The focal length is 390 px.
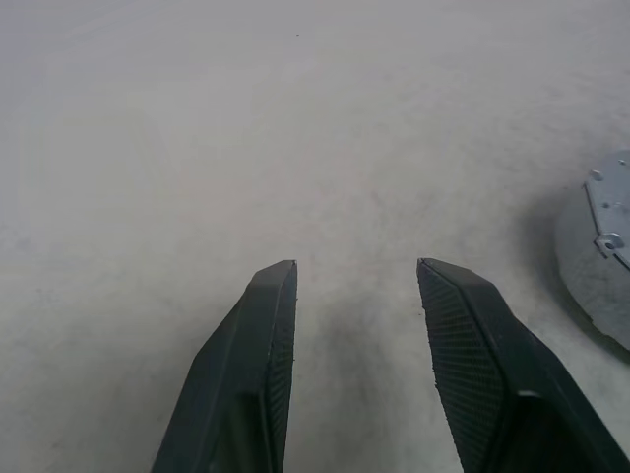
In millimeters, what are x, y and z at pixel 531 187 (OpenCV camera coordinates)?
(95, -21, 167)

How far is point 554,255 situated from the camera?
0.145 m

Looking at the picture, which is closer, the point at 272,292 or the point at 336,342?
the point at 272,292

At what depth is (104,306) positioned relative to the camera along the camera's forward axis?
13.4cm

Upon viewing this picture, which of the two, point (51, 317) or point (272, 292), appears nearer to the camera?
point (272, 292)

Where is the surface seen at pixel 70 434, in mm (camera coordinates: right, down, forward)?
(-69, 56, 106)

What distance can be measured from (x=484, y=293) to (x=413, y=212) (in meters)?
0.088

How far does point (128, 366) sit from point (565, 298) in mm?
149

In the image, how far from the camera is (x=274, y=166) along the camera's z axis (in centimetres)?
17.9

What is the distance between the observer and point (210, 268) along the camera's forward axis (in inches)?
5.68

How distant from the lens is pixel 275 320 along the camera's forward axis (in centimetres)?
7.1

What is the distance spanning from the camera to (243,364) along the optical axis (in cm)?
6.4

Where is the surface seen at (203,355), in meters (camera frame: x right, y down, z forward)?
(-0.020, 0.021, 0.067)

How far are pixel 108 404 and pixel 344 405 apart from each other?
2.73 inches

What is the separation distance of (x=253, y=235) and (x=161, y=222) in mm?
39

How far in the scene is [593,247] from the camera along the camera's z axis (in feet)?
0.385

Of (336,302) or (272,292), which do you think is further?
(336,302)

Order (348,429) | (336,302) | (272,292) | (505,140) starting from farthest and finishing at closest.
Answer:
(505,140), (336,302), (348,429), (272,292)

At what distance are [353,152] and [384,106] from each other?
4.6 cm

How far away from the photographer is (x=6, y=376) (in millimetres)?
118

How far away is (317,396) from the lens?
0.111m

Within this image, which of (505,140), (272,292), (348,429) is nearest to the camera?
(272,292)

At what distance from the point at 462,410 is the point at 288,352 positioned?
3.9 centimetres
